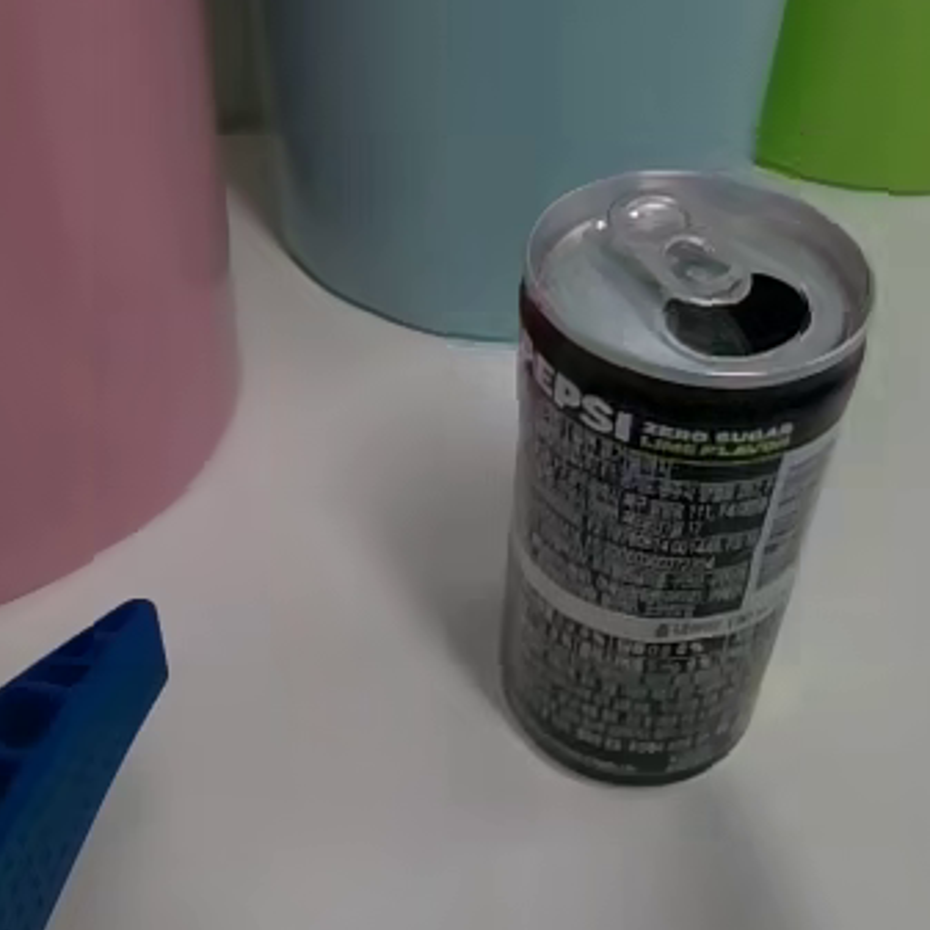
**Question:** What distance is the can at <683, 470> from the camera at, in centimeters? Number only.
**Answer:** 15.2

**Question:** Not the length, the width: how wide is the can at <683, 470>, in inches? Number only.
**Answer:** 1.9

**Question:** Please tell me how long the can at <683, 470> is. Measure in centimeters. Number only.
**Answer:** 11.2

